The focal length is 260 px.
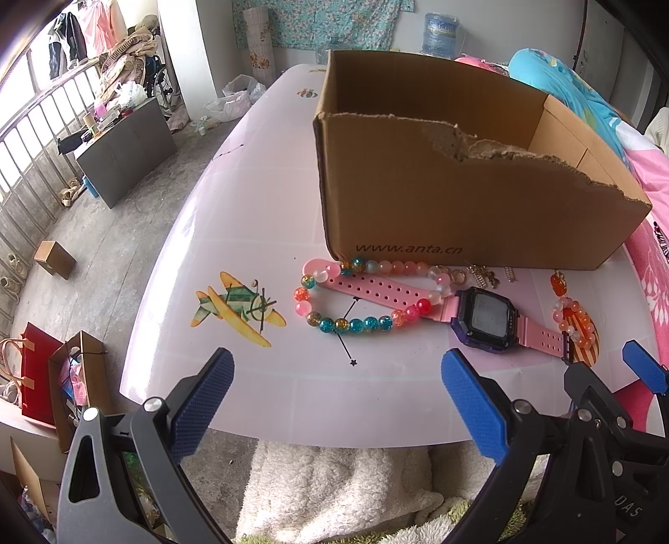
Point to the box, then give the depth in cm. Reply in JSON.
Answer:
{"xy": [460, 199], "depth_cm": 12.0}

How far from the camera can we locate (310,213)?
0.209m

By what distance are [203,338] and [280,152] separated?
8.30 inches

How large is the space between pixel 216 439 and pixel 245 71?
221.1cm

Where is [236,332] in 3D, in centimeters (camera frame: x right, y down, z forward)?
(-6.5, 3.4, 15.8)

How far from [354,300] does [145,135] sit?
1.501 m

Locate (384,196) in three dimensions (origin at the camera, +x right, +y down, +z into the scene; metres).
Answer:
(0.025, -0.043, 0.123)

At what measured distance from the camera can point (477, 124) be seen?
0.267 metres

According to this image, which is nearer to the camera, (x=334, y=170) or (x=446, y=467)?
(x=334, y=170)

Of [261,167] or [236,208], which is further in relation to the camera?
[261,167]

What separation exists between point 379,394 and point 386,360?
0.022m

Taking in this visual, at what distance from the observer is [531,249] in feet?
0.504

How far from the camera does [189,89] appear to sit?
1180 mm

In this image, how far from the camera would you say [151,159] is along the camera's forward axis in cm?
104.6

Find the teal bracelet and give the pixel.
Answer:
(356, 324)

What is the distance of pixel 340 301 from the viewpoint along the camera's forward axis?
0.555ft

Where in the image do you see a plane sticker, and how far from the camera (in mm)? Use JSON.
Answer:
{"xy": [237, 308], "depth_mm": 167}

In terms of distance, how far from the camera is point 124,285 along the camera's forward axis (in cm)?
72.3

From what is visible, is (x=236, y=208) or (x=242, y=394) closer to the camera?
(x=242, y=394)

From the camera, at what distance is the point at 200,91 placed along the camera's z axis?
120.3cm

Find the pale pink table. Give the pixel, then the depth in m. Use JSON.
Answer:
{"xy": [250, 217], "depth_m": 0.208}
